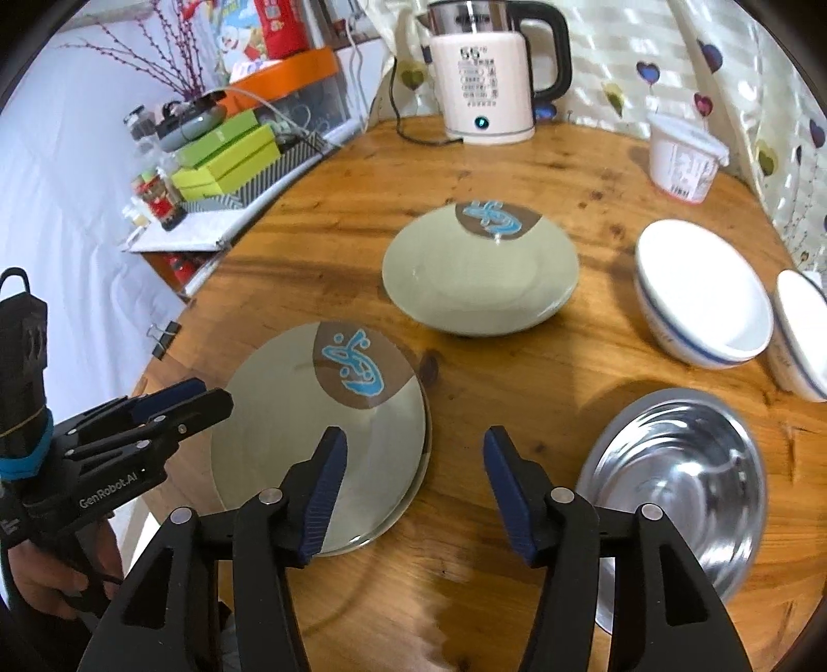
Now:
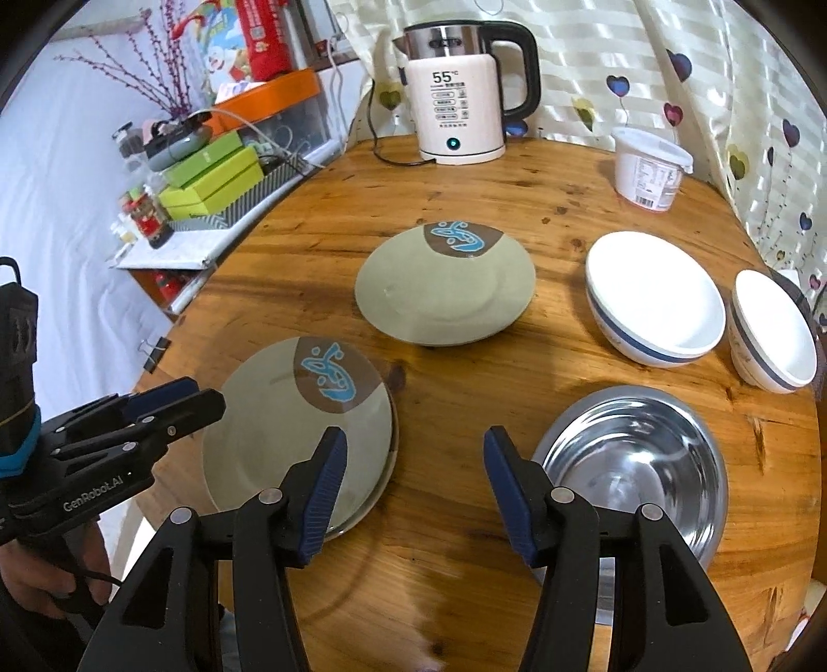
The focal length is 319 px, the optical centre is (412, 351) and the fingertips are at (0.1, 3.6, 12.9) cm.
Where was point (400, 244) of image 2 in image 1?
[429, 224]
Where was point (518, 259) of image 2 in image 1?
[559, 244]
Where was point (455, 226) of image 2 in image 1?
[489, 206]
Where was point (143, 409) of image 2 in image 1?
[153, 409]
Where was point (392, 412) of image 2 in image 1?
[425, 408]
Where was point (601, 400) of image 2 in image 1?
[650, 402]
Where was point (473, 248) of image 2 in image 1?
[509, 230]
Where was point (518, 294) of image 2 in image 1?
[560, 281]
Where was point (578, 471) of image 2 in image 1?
[624, 477]
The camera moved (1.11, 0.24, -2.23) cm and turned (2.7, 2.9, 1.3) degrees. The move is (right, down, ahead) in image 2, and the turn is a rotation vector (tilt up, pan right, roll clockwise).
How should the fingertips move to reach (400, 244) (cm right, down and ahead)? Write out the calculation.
Same point in image 1: (429, 224)
Lens distortion: too large to triangulate
Depth by eye ≈ 29.1 cm
Right of the camera ≈ -1.2 cm
Down from the camera ≈ -10.1 cm
Offset = (right, down, depth) - fingertips = (-1.2, -10.1, 29.1) - (0.1, 3.6, 12.9) = (-1.3, -13.7, 16.2) cm
Between the fingers? no
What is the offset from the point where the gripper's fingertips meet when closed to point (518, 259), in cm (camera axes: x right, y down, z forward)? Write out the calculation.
Same point in image 1: (559, 244)
Lens distortion: too large to triangulate
Depth by eye ≈ 25.1 cm
Right of the camera ≈ 8.9 cm
Down from the camera ≈ -7.8 cm
Offset = (right, down, depth) - fingertips = (8.9, -7.8, 25.1) - (0.1, 3.6, 12.9) = (8.8, -11.4, 12.2) cm
Between the fingers? no
